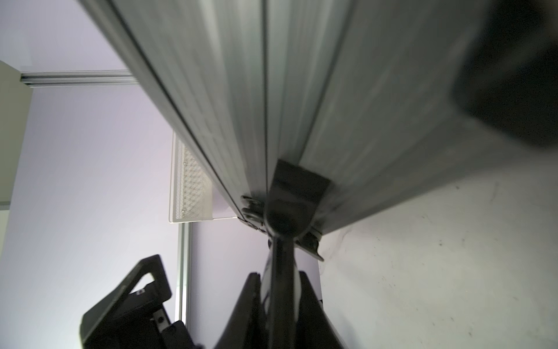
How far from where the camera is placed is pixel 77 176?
631 mm

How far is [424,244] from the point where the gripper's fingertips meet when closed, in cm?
15.4

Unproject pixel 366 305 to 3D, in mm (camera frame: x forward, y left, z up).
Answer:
(284, -131, -181)

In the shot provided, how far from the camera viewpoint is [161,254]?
0.598m

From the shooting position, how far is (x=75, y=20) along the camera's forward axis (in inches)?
21.10

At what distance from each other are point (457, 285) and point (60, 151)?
3.256 feet

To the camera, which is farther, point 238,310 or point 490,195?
point 490,195

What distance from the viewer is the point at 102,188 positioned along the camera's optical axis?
628 millimetres

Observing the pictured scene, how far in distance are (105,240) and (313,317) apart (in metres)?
0.773

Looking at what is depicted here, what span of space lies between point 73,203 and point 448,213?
903mm

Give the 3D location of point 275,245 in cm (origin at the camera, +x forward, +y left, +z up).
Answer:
(7.7, 0.0, -2.7)

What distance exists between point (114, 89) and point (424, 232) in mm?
935

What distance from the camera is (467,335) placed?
13.9cm

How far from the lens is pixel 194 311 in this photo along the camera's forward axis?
57.0 centimetres

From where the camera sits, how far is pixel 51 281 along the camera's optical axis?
0.569m

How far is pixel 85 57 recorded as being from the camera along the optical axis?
65.2cm

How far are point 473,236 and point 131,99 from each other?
898 mm

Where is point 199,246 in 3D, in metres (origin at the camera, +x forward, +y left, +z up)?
(0.604, 0.237, -0.215)

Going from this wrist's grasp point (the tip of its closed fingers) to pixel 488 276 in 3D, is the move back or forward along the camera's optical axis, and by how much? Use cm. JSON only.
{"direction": "forward", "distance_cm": 3.0}

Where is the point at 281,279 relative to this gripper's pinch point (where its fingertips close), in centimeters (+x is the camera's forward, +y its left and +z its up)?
(-3.0, -0.1, 1.7)

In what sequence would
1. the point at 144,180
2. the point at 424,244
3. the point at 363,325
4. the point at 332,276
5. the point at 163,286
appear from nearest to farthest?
1. the point at 424,244
2. the point at 163,286
3. the point at 363,325
4. the point at 332,276
5. the point at 144,180

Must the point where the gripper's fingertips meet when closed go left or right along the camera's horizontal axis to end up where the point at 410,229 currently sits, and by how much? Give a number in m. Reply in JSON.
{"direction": "right", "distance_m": 0.130}

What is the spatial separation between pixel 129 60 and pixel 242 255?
2.041 feet

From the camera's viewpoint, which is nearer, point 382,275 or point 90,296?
point 382,275

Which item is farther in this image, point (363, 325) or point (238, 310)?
point (363, 325)

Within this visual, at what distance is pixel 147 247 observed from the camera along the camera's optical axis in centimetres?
60.0

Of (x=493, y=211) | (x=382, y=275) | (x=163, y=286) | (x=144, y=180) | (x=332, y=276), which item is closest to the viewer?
(x=493, y=211)
